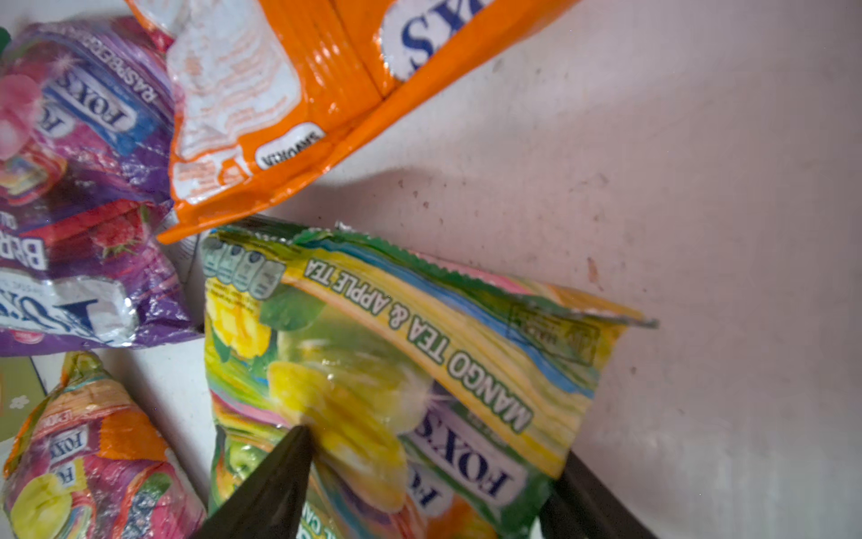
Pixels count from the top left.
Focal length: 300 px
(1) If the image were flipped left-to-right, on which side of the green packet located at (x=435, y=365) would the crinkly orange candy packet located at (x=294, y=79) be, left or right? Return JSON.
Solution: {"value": "right"}
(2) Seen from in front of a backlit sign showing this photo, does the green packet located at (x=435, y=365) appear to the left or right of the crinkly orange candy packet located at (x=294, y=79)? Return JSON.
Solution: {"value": "right"}
